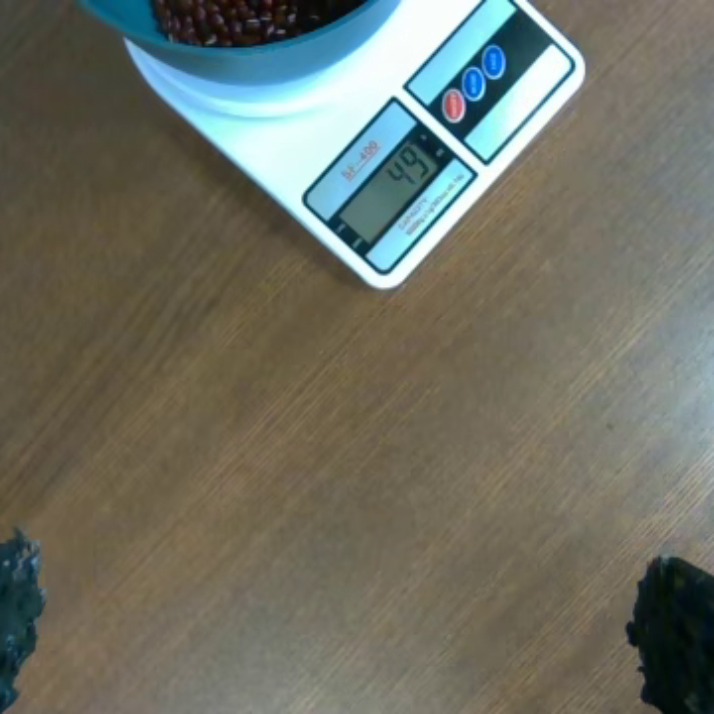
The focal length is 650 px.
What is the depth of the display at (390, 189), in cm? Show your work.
Real size ≈ 5.1 cm
Opposite edges: (354, 229), (425, 152)
Size in pixels = sqrt((425 - 354)^2 + (229 - 152)^2) = 105 px
Distance = focal length * real size / size in pixels = 650 * 5.1 / 105 = 31.6 cm
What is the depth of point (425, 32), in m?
0.309
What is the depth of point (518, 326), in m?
0.322
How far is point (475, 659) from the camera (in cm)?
31.3
